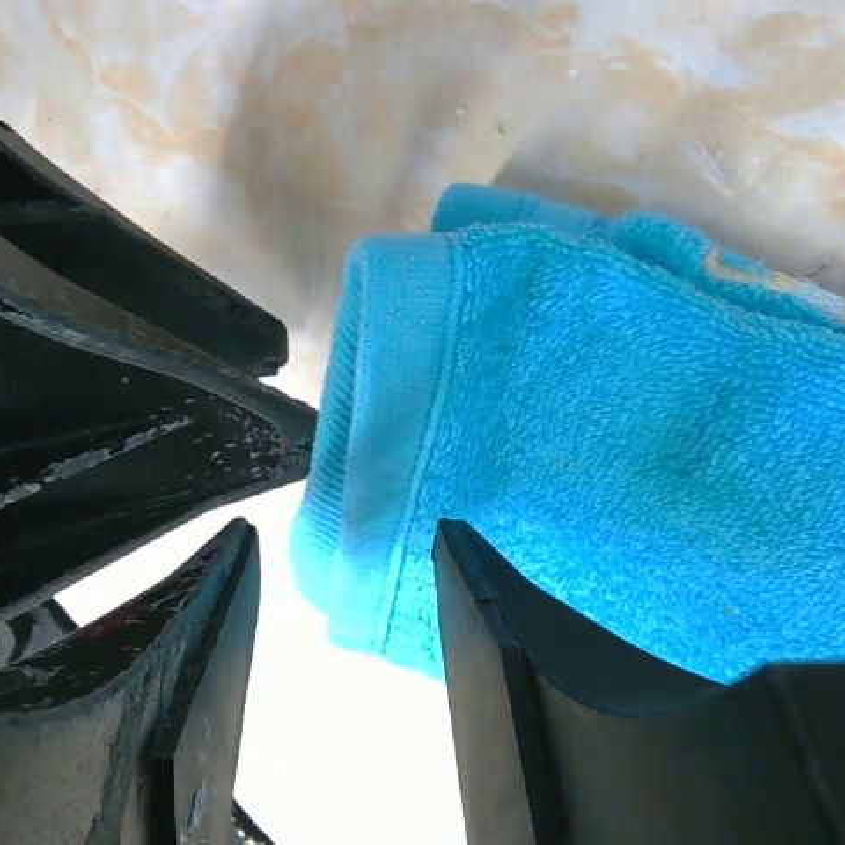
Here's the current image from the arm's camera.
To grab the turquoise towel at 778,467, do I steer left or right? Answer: right
